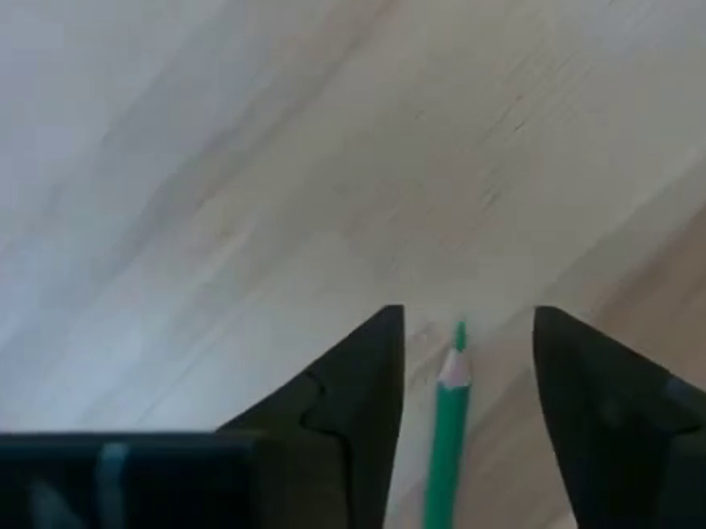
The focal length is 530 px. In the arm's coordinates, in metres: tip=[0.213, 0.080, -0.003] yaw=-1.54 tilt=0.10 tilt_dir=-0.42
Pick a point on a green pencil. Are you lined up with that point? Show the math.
Green pencil: at (448, 430)
Where the gripper would land: (471, 310)
Offset right in the picture: about -0.005 m
Offset up in the picture: about -0.032 m
Picture right, in the arm's axes = (cos(yaw), sin(yaw)) = (cos(-1.54), sin(-1.54)) = (0.031, -1.000)
Picture up, in the arm's axes = (-sin(yaw), cos(yaw)) = (1.000, 0.031)
Move = offset right * picture right + offset up * picture up = -0.005 * (0.031, -1.000) + (-0.032) * (1.000, 0.031) = (-0.032, 0.004) m
Goal = tip + move = (0.213, 0.080) + (-0.032, 0.004) = (0.181, 0.084) m
Length of the move = sqrt((-0.032)^2 + 0.004^2) = 0.032 m
Lined up (within 0.02 m)? 0.032 >= 0.02, so no
